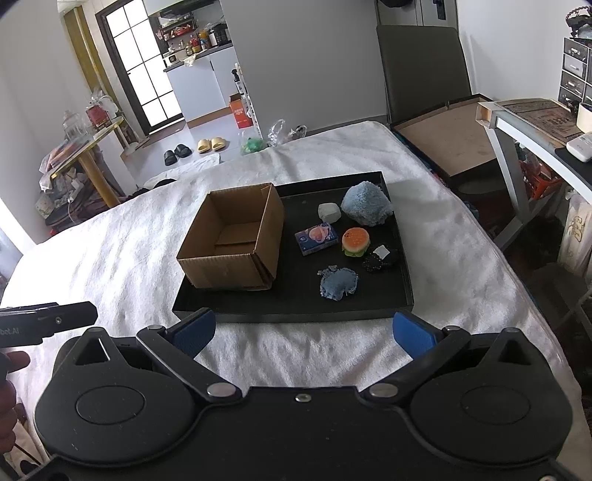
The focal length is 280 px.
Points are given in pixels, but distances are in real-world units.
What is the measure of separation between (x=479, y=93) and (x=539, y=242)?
0.532 metres

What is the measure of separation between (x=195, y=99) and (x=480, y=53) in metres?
2.499

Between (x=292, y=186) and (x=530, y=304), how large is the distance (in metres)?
0.531

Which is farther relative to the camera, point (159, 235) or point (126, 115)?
point (126, 115)

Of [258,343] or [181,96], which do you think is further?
[181,96]

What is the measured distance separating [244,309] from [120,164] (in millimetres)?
1863

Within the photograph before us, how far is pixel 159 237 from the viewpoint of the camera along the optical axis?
2.136 ft

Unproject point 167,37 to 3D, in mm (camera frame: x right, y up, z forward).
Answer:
(-1407, 2132, 1986)

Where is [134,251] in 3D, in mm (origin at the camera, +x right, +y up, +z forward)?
(-453, -18, 638)

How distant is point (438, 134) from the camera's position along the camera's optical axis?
686 mm

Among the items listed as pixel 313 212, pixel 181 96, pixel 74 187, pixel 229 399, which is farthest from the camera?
pixel 181 96

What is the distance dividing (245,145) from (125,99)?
2.129 meters

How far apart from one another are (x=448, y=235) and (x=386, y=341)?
0.733 ft

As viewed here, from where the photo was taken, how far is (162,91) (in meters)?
2.495

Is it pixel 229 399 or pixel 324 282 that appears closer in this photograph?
pixel 229 399

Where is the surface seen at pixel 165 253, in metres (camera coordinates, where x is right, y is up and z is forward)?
(-0.326, -0.022, 0.593)

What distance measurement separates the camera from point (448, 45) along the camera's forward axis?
69.2 cm

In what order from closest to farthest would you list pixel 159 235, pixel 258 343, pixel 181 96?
pixel 258 343, pixel 159 235, pixel 181 96

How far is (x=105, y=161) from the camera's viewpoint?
1.435m

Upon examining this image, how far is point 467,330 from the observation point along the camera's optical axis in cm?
33.5

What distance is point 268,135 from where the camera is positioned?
61.87 inches

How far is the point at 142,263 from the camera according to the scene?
1.934 feet

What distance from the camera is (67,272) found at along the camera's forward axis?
0.656 meters
